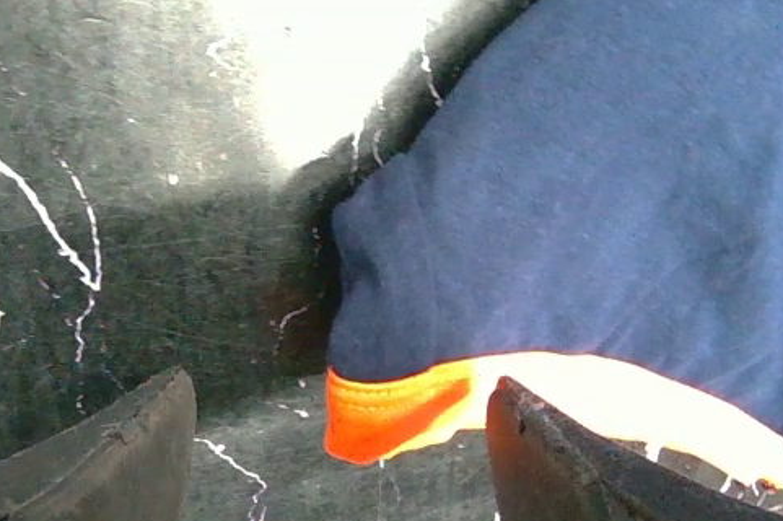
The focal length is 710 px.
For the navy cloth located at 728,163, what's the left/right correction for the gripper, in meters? 0.095 m to the right
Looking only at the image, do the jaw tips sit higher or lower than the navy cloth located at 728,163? lower
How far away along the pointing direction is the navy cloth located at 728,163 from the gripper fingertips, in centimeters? 5.4 cm
